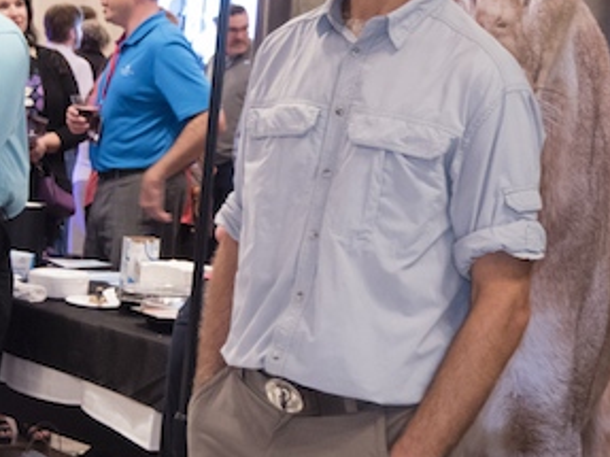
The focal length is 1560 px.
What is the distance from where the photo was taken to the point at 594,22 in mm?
2382

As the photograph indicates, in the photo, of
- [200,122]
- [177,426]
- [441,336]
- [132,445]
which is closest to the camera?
[441,336]

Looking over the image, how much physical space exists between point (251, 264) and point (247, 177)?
0.14 m

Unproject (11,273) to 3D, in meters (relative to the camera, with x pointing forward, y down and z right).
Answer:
(3.92, 0.11, -0.73)

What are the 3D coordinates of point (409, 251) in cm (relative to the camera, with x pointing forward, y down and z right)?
(203, 3, 14)

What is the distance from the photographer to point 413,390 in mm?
2005

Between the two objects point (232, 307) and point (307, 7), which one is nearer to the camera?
point (232, 307)

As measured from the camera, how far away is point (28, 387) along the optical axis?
3960 millimetres

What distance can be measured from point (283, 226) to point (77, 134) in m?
4.07

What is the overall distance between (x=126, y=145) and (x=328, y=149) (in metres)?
2.94

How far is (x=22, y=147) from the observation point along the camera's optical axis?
3.99 m

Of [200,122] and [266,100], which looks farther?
[200,122]

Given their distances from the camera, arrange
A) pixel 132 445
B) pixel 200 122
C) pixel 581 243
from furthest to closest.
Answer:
pixel 200 122 > pixel 132 445 > pixel 581 243

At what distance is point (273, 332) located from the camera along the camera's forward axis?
2.07m

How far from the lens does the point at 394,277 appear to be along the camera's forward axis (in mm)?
2021

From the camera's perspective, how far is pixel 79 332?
12.2 ft

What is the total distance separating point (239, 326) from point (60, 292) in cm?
197

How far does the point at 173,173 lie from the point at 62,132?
1.78m

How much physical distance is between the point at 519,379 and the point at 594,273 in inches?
8.2

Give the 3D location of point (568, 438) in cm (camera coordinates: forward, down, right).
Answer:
(243, 33, 41)

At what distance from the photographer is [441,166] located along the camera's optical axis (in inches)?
80.3

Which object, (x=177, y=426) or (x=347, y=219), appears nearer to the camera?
(x=347, y=219)

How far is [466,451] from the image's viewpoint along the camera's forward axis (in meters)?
2.50
